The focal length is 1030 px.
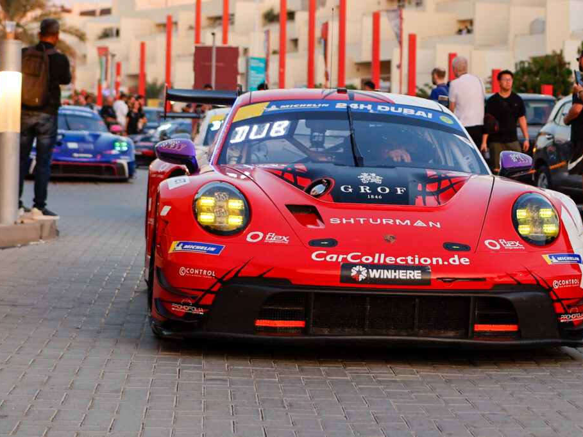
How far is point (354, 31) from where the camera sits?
78362mm

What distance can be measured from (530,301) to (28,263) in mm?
4919

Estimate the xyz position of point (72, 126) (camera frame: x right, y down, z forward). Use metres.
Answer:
(-4.27, -1.79, 19.98)

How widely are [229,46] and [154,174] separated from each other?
3072 cm

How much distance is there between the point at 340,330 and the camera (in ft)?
15.4

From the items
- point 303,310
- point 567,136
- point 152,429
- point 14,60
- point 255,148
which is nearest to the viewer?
point 152,429

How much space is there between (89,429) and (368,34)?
2826 inches

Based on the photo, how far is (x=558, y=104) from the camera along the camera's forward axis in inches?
580

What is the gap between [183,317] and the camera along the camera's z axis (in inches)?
189

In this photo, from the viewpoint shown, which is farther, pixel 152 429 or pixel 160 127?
pixel 160 127

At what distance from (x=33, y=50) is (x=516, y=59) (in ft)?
183

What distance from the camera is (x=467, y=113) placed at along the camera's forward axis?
12853 mm

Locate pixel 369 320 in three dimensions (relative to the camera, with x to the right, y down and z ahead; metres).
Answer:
(0.36, 0.47, 4.70)

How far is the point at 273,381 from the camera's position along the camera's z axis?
175 inches

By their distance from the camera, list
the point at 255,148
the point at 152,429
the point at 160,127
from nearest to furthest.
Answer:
the point at 152,429, the point at 255,148, the point at 160,127

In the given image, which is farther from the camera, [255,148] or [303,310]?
[255,148]

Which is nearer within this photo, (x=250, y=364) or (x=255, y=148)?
(x=250, y=364)

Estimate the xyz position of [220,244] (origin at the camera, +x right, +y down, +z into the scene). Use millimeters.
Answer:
(-330, 120, 4755)

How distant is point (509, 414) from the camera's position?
4.00 metres

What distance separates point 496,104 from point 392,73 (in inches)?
2229

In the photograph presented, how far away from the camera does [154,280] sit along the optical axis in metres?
5.10

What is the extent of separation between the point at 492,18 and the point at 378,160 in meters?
65.8

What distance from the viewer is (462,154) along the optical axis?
19.7 ft
